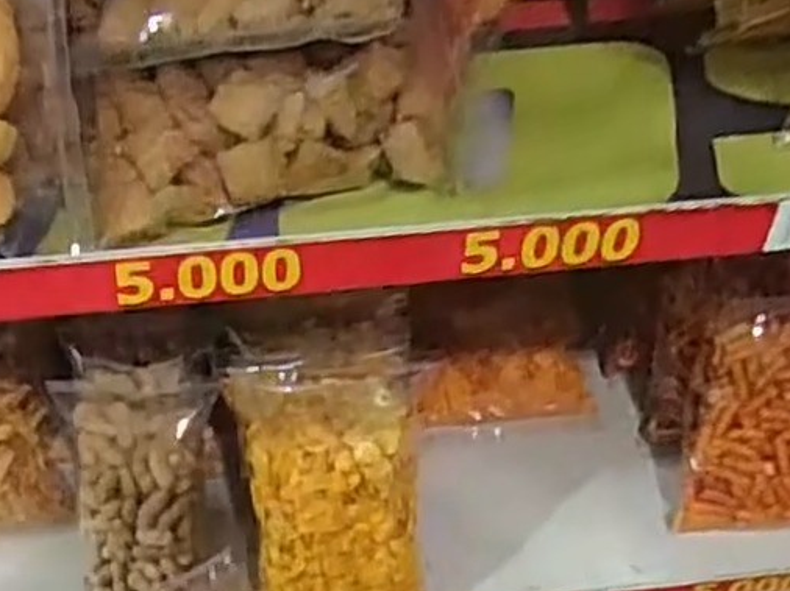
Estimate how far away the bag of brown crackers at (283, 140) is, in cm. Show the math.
Opposite edges: (86, 170), (421, 101)
Real size ≈ 14.7 cm
Size in pixels = √((421 - 86)² + (170 - 101)²) = 342 px
Focal length ≈ 1060 px
Distance = focal length · real size / size in pixels = 1060 · 14.7 / 342 = 45.6 cm
